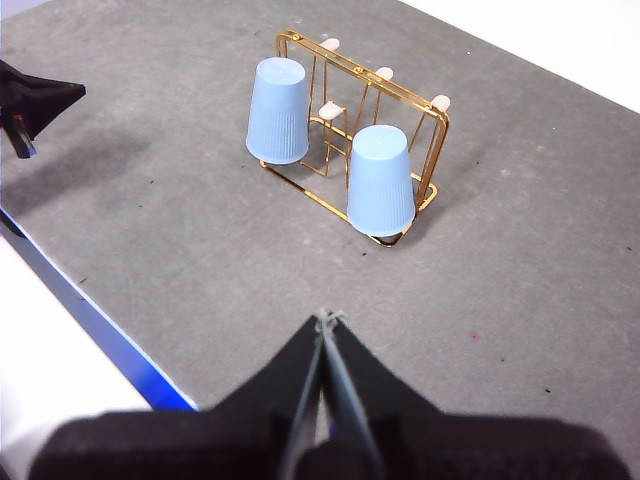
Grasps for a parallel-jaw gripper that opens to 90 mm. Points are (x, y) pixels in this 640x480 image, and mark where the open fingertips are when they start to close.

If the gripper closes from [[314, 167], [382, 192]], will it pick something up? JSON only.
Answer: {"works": false, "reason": "slips"}

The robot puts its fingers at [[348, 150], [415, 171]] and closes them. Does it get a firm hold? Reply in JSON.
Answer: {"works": true}

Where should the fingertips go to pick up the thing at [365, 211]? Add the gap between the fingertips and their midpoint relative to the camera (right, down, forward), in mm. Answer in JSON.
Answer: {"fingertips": [[342, 160], [417, 172]], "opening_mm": 81, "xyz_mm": [55, -77, 483]}

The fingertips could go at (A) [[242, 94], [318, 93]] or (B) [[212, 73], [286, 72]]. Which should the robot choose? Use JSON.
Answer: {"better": "A", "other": "slips"}

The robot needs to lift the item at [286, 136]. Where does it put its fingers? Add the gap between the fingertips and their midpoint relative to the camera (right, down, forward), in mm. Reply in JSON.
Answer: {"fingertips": [[244, 101], [314, 87]], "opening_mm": 83, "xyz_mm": [-55, -166, 519]}

